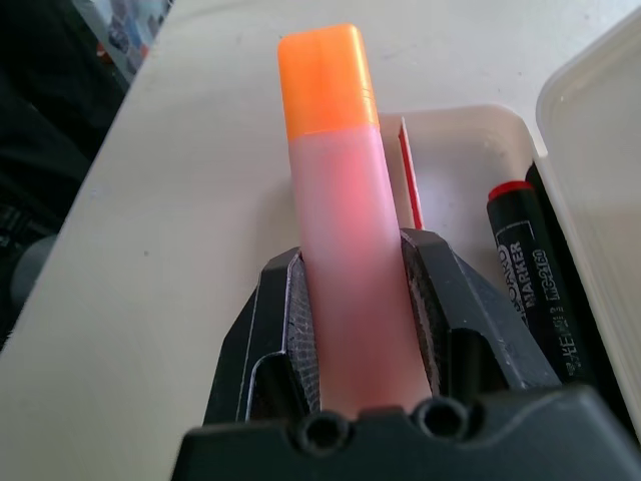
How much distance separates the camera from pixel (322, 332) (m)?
About 0.093 metres.
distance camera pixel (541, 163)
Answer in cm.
About 14.9 centimetres.
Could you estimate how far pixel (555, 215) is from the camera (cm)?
About 13.5 centimetres.
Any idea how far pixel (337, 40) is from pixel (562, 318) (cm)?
About 10.3 centimetres.
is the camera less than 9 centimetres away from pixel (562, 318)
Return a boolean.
False
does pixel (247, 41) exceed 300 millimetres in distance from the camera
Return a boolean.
False
